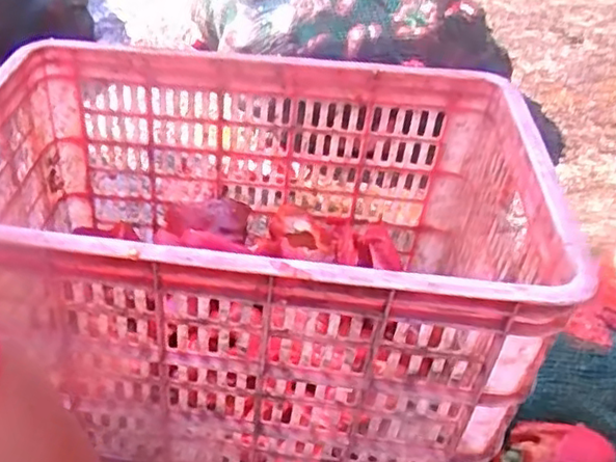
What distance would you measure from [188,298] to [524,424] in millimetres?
396

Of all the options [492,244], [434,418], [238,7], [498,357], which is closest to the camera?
[498,357]

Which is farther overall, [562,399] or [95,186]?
[95,186]

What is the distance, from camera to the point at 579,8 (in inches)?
65.99

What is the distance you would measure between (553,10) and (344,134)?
1125 mm

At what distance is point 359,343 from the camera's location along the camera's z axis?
20.00 inches

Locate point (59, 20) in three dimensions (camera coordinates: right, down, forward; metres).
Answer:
(-0.478, -0.404, 1.277)

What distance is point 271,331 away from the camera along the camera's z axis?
504mm

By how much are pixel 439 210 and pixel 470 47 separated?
439 mm

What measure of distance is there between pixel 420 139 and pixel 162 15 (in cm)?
93.6

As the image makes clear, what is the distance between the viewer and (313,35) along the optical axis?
109.1 cm

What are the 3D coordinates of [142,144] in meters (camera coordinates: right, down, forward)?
(-0.200, -0.103, 0.801)

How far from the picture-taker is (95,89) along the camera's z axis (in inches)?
29.90

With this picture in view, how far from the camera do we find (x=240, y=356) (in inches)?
20.66

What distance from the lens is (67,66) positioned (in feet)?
2.435

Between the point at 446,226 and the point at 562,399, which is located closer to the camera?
the point at 562,399

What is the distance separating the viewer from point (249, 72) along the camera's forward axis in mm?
733

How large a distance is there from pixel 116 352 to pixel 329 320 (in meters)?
0.179

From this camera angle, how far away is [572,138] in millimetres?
1270

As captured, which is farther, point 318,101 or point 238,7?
point 238,7

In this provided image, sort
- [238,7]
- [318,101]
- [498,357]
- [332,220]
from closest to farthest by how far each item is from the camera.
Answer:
[498,357] < [318,101] < [332,220] < [238,7]

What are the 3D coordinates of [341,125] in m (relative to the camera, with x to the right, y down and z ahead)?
(0.034, -0.116, 0.776)

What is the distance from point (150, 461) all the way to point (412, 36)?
783 mm
